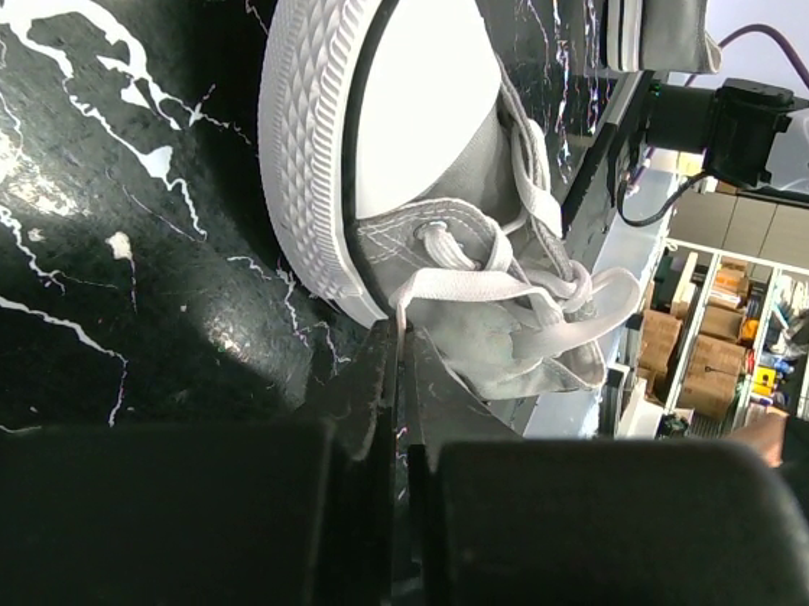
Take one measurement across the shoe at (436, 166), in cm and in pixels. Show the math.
True size ≈ 8.5 cm
Edge pixels: (284, 250), (526, 118)
Apparent size = √((526 − 284)² + (250 − 118)²) = 276 px
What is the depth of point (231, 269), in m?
0.157
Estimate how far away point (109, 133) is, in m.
0.117
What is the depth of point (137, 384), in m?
0.140
